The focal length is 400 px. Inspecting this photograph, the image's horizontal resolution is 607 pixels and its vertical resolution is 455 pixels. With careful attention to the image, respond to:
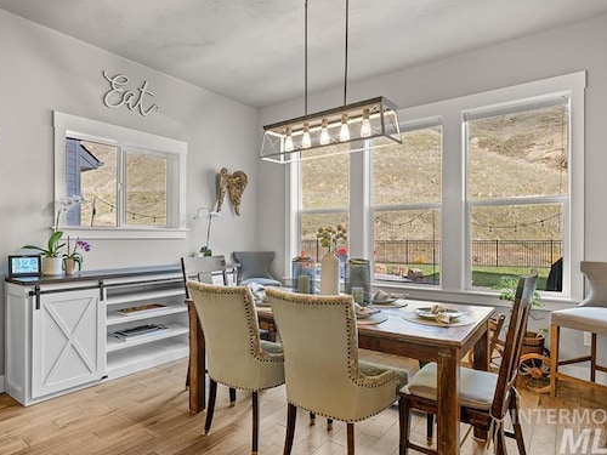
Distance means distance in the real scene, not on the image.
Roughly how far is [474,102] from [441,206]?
3.33ft

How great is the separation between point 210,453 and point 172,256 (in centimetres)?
250

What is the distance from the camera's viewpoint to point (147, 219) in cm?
420

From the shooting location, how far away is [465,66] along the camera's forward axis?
386 cm

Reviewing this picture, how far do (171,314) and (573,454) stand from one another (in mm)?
3564

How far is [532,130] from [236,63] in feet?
9.42

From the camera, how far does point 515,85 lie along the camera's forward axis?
3592 millimetres

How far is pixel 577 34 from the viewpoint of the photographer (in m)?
3.32

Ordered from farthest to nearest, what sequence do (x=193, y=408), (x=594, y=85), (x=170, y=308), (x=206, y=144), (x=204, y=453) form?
(x=206, y=144), (x=170, y=308), (x=594, y=85), (x=193, y=408), (x=204, y=453)

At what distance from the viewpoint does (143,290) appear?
3.91 m

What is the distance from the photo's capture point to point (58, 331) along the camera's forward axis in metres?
2.94

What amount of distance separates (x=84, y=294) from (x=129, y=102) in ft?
6.39

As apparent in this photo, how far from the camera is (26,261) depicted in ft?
10.1

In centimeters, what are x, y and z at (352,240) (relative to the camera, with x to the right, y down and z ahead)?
(56, 16, 456)

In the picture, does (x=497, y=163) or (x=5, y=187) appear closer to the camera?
(x=5, y=187)

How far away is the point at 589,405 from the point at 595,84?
8.09 ft

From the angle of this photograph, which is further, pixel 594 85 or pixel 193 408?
pixel 594 85

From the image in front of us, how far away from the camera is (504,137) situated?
3750 mm

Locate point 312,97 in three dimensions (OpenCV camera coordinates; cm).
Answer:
(11, -158, 491)

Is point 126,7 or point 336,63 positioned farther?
point 336,63

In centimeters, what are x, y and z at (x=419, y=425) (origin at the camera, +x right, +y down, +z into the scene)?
(74, 127, 252)

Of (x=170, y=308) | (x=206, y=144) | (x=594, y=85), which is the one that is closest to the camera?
(x=594, y=85)

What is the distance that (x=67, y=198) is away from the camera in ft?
11.3
